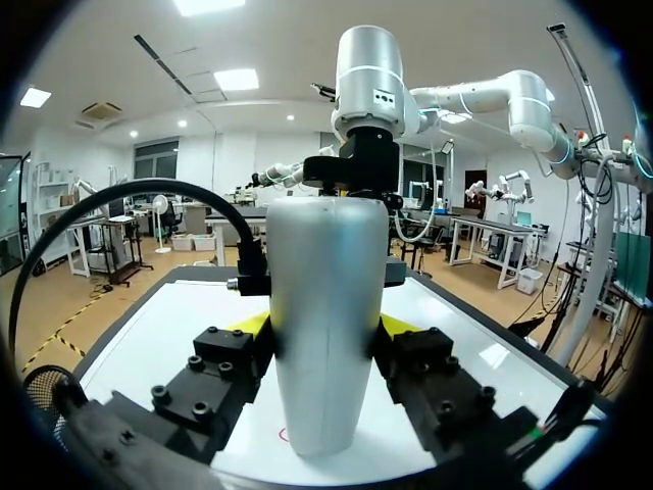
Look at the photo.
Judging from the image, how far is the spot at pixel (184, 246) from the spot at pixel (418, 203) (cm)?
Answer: 482.9cm.
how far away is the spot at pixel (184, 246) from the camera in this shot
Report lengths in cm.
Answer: 310.6cm.
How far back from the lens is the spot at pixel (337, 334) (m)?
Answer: 0.084m.
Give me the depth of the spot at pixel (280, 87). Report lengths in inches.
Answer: 105.0in.
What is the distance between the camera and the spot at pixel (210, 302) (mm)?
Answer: 339mm.
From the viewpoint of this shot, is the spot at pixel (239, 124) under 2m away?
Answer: Nope.
